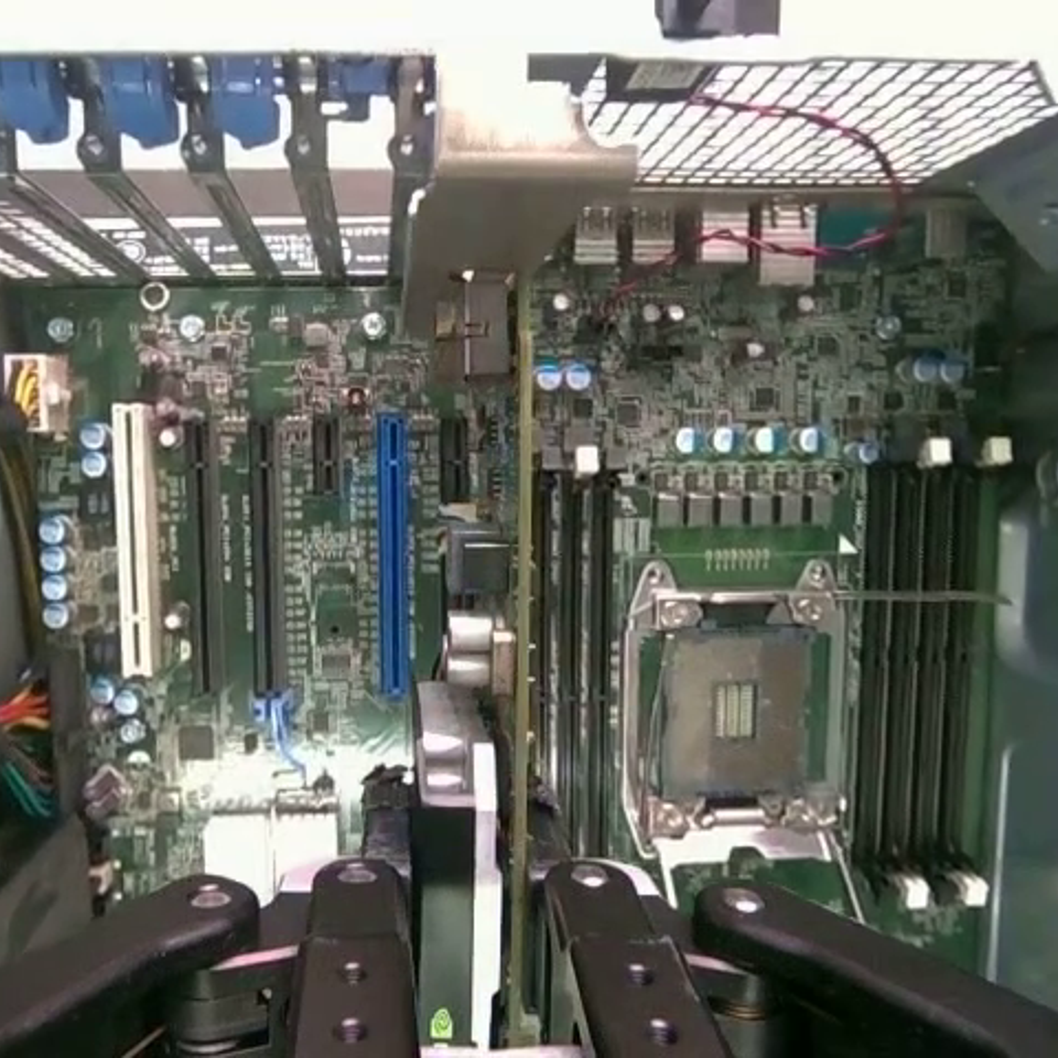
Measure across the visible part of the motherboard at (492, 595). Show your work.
True span ~ 31.2 cm
Edge pixels: (45, 595), (984, 595)
Apparent span = 984 - 45 = 939 px
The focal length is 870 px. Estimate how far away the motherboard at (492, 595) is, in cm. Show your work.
Depth = focal length * true span / apparent span = 870 * 31.2 / 939 = 28.9 cm
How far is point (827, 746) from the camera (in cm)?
29.7
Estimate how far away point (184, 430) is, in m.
0.274
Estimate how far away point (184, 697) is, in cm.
28.7
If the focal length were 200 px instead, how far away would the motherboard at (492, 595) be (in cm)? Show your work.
Depth = focal length * true span / apparent span = 200 * 31.2 / 939 = 6.6 cm
